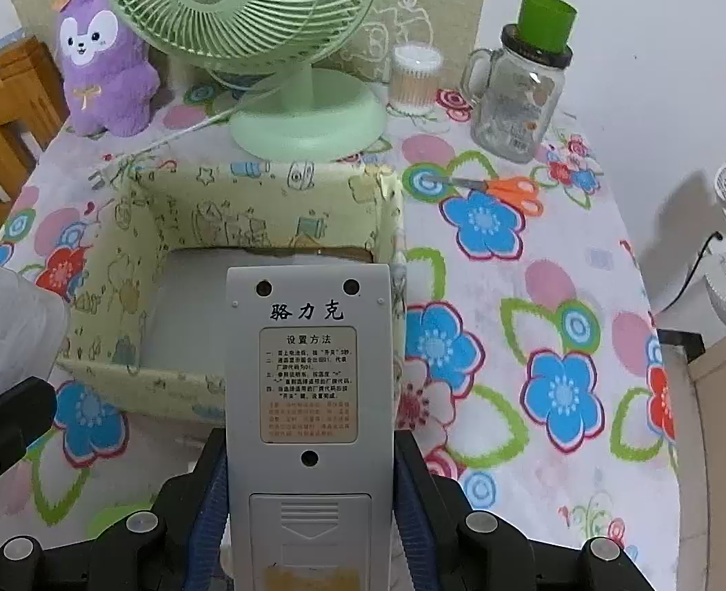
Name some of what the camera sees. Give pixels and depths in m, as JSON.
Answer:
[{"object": "green cap", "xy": [547, 23], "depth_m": 0.295}, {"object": "cotton-swab tub", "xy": [415, 79], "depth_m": 0.420}, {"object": "grey remote control", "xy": [308, 414], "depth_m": 0.101}, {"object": "floral tablecloth", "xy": [522, 345], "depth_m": 0.320}, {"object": "purple plush rabbit", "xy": [101, 62], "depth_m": 0.351}]

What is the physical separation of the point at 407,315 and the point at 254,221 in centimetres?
13.5

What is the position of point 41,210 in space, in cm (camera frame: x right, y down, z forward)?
(-35.6, -10.6, 37.0)

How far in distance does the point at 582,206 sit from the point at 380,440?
0.407 metres

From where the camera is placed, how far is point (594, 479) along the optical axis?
0.876 ft

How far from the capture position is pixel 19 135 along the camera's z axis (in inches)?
19.69

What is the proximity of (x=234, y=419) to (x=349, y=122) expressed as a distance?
38.3 centimetres

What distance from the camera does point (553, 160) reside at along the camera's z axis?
0.444 m

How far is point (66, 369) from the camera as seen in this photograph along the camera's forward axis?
19.5cm

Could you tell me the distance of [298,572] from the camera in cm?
9.2

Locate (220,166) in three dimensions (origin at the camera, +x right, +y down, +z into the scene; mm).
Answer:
(-94, -89, 267)

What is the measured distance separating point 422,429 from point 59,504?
0.913 feet

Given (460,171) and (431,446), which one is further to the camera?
(460,171)

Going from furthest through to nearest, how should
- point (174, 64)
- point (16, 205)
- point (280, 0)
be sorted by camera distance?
point (174, 64) → point (16, 205) → point (280, 0)

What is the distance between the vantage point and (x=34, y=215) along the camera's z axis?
1.202ft

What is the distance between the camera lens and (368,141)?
42.4 cm

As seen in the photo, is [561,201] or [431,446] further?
[561,201]

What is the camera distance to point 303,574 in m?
0.092
